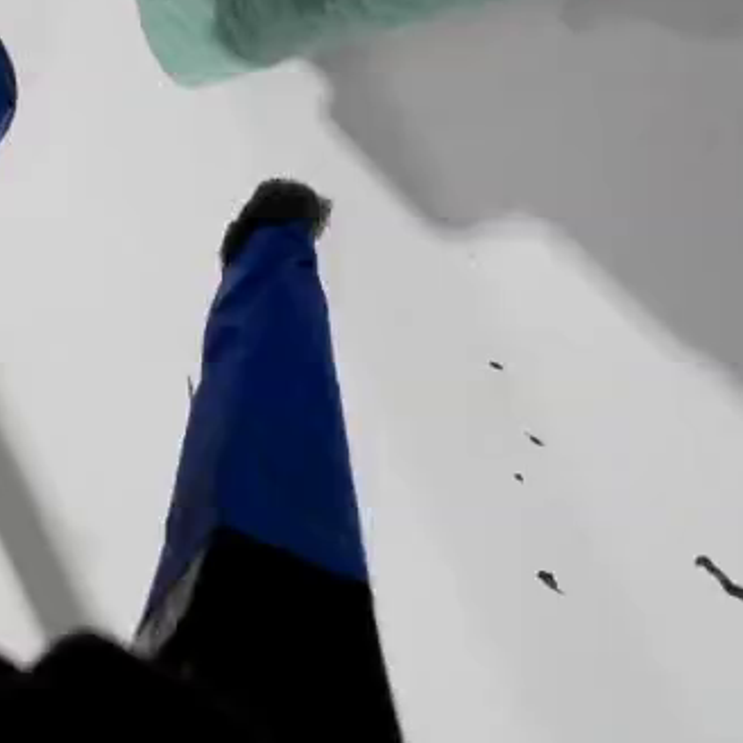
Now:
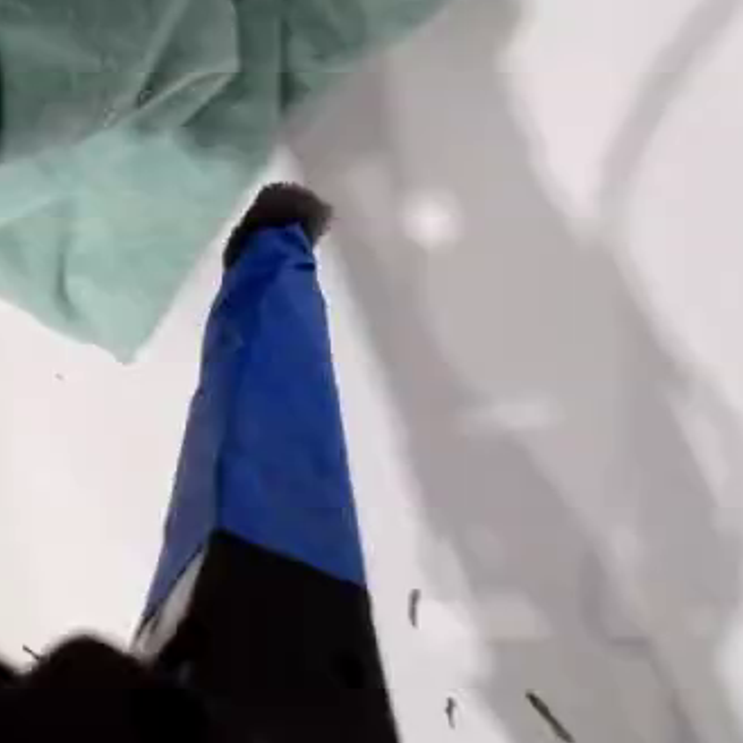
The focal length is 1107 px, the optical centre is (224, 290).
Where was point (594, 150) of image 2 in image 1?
out of view
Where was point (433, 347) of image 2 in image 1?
out of view
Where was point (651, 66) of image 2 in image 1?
out of view
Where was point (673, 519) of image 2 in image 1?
out of view
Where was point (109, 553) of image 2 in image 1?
out of view
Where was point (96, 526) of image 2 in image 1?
out of view
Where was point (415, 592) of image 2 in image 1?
out of view
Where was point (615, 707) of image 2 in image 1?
out of view
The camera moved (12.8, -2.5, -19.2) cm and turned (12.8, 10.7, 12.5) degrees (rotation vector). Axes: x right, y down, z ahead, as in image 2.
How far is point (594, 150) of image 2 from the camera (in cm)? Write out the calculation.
Match in image 1: out of view, so can't triangulate
Depth ≈ 23.7 cm
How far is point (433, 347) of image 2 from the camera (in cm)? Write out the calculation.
Match in image 1: out of view, so can't triangulate
Depth ≈ 27.1 cm
